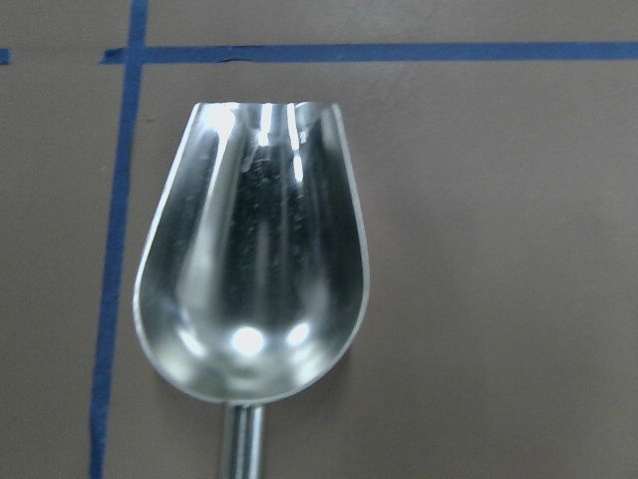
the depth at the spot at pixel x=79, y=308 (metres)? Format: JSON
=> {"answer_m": 0.238}
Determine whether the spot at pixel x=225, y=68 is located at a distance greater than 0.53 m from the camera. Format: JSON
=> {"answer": false}
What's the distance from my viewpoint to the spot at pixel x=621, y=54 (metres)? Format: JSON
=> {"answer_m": 0.244}
